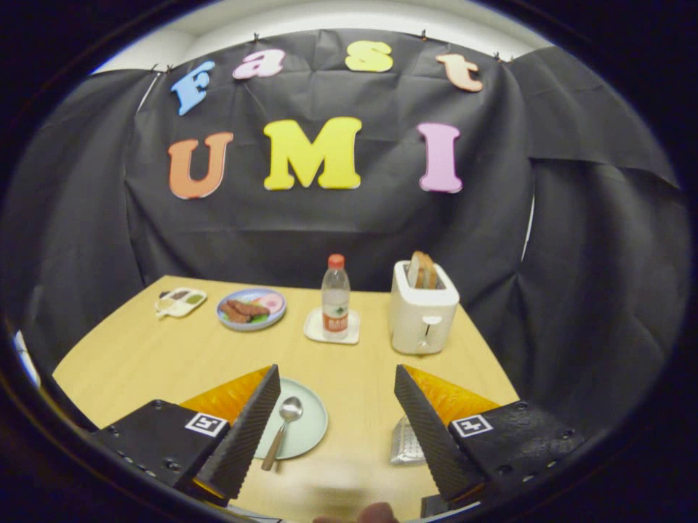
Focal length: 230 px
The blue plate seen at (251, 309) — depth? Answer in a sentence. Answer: I'd estimate 590 mm.
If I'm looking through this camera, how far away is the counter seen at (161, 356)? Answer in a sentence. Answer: The counter seen at (161, 356) sits about 374 mm away.
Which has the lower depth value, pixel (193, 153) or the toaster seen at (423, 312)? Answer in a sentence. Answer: That's the toaster seen at (423, 312).
